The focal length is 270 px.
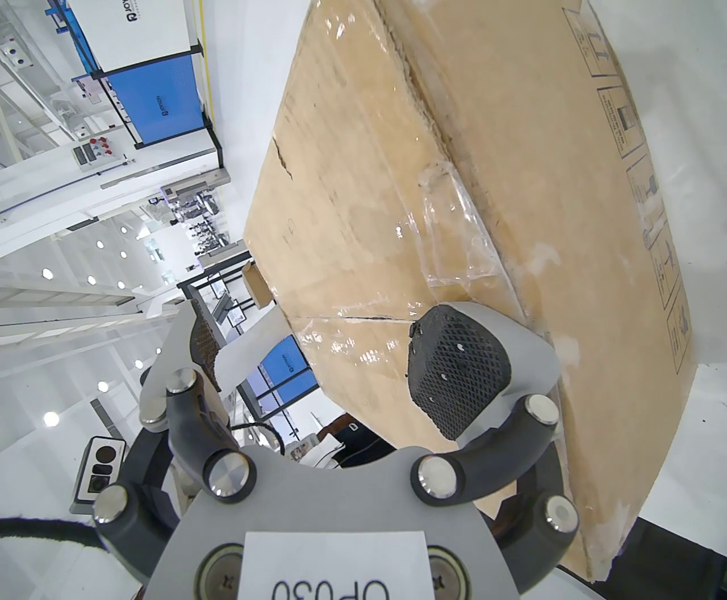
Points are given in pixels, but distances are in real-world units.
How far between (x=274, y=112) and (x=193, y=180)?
107.68 inches

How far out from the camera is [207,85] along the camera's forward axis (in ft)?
10.327

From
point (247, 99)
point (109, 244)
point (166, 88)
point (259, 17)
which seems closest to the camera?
point (259, 17)

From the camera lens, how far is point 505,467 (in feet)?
0.198

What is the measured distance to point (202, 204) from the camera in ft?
14.744

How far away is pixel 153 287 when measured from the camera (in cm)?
497.3

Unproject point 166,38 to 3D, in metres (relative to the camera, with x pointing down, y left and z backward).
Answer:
(-2.424, 1.778, -2.454)

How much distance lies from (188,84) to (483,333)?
4302 millimetres

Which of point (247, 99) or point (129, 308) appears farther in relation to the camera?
point (129, 308)

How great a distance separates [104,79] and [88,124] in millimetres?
1298

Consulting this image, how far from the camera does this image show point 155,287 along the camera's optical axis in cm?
499.6

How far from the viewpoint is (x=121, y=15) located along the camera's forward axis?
206.2cm

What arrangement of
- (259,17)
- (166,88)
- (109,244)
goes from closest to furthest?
(259,17)
(166,88)
(109,244)

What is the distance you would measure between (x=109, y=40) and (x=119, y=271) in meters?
3.686

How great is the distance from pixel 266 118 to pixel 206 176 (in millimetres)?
2499

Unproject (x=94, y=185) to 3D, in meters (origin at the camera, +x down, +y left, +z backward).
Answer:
(-1.164, 2.960, -3.015)

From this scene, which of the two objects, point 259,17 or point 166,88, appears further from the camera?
point 166,88

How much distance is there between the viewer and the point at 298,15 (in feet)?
4.195

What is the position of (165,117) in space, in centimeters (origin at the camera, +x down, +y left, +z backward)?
(-213.6, 232.8, -333.3)

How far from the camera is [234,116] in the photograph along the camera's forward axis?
287.7cm

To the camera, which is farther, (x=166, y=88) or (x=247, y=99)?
(x=166, y=88)

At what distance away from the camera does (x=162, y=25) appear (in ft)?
7.651

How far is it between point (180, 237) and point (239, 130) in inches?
106.06
